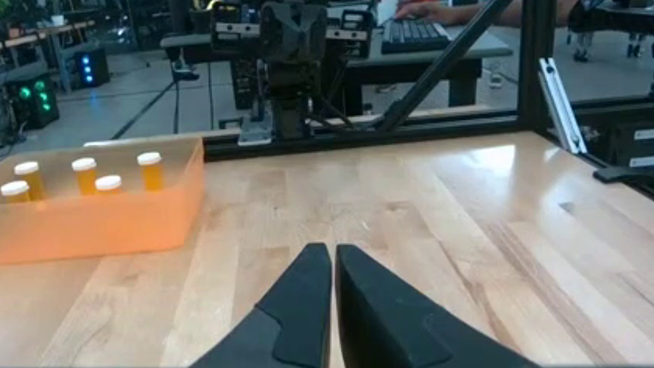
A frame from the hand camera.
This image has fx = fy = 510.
depth to pixel column 7, row 13 = 3.694 m.
pixel column 372, row 161 depth from viewpoint = 0.696 m.
closest to lens, pixel column 555, row 94 or pixel column 506, row 183 = Pixel column 506, row 183.
pixel column 109, row 74 compared to pixel column 274, row 297, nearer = Pixel column 274, row 297.
pixel column 24, row 44 depth from viewpoint = 3.831 m.
range pixel column 24, row 44 to pixel column 109, row 74 = 0.901 m.
range pixel column 506, row 183 to pixel column 7, row 13 = 4.311 m.
